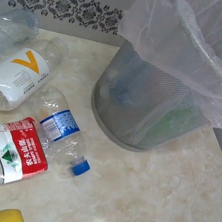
(1) How wide is the small blue bottle at (61,129), for grasping purposes? (in metres) Format: JSON
Solution: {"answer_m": 0.054}
(2) What depth does the camera see the red bottle at (9,158) at? (in metres) Format: JSON
Solution: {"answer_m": 0.307}
(3) Please estimate the real-world length of the small blue bottle at (61,129), taking its longest visible dimension. (in metres) Format: JSON
Solution: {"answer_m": 0.160}
(4) Estimate, in the real 3D scene, the distance from the red bottle at (9,158) to the small blue bottle at (61,129). (in metres) Format: JSON
Solution: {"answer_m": 0.096}
